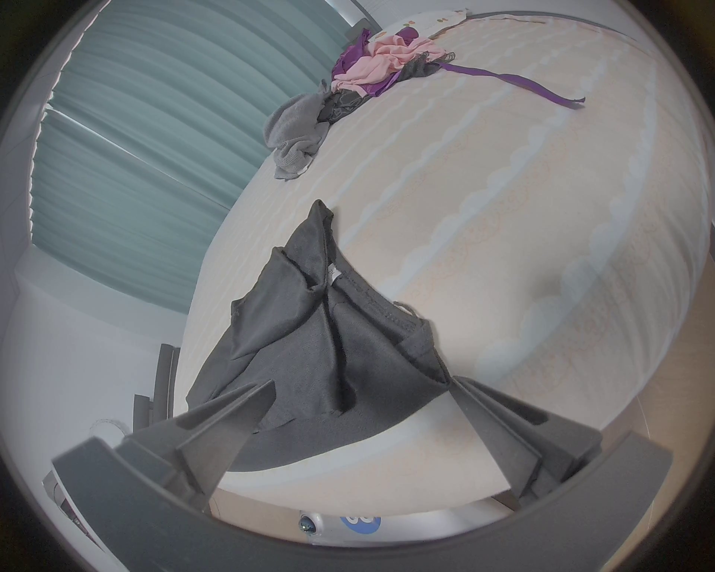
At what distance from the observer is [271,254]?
0.752 feet

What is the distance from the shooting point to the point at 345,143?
27.7 centimetres

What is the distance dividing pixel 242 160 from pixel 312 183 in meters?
1.45

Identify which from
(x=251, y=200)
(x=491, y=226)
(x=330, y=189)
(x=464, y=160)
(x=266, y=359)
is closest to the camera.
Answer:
(x=491, y=226)

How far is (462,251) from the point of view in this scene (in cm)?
10.8

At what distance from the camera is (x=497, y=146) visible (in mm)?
110

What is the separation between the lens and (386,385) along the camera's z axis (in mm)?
103

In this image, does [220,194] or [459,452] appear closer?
[459,452]

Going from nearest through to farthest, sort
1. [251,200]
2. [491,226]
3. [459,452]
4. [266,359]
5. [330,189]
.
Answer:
[459,452] < [491,226] < [266,359] < [330,189] < [251,200]

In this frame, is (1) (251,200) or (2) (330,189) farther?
(1) (251,200)

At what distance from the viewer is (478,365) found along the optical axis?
83 mm

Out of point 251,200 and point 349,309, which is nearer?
point 349,309

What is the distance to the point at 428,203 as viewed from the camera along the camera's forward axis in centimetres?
13.6

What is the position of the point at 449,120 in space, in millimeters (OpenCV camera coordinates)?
(96, -172, 151)

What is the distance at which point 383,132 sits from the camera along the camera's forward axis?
22.0 centimetres

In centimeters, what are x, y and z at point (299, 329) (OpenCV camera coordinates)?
(-4.9, 3.7, 16.1)

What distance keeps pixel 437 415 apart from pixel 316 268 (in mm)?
144

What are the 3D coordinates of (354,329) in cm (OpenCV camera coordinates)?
(-0.2, 2.9, 12.6)

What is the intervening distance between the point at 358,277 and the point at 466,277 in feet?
0.27

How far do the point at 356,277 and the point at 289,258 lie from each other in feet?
0.30

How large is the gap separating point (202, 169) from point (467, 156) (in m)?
1.81

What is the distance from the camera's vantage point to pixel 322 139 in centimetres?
36.8

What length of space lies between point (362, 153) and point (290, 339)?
0.795ft
